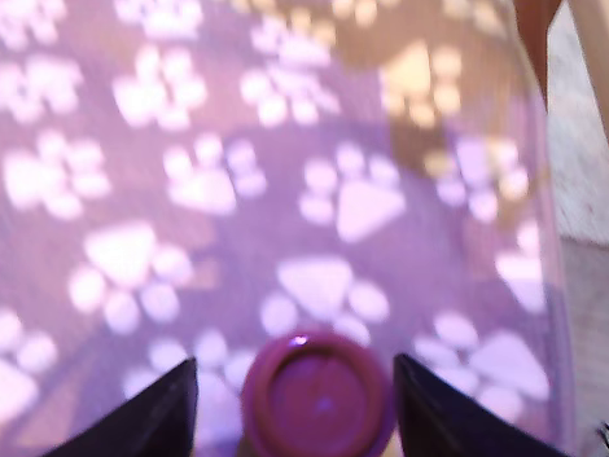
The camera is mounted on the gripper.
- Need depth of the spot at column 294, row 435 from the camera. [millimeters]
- The distance between the camera and the spot at column 294, row 435 comes out to 118 millimeters.
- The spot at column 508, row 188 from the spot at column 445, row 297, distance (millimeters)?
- Measured point to point, the spot at column 508, row 188 and the spot at column 445, row 297 are 46 millimeters apart.
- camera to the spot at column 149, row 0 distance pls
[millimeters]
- Along the camera's viewing axis, the spot at column 149, row 0 is 232 millimeters out.
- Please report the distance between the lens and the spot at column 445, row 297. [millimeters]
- From the viewpoint of this photo, the spot at column 445, row 297 is 165 millimeters away.
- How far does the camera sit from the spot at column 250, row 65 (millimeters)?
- The spot at column 250, row 65 appears at a camera distance of 214 millimeters.
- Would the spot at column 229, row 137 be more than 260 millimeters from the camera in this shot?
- no
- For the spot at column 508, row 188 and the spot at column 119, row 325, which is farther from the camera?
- Of the spot at column 508, row 188 and the spot at column 119, row 325, the one sitting further away is the spot at column 508, row 188.
